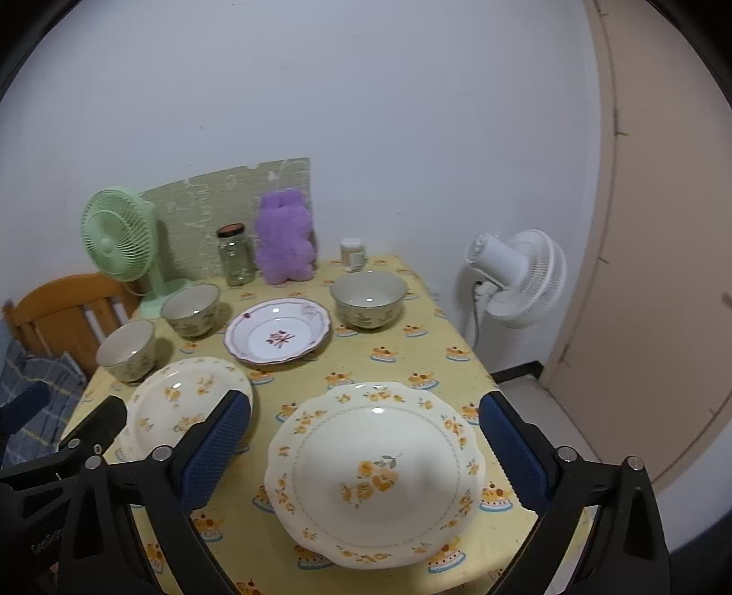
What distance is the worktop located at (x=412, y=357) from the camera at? Approximately 41.0 cm.
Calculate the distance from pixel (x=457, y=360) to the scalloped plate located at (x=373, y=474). roughly 21.7 cm
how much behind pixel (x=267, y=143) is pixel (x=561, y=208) It's 24.2 cm farther away.
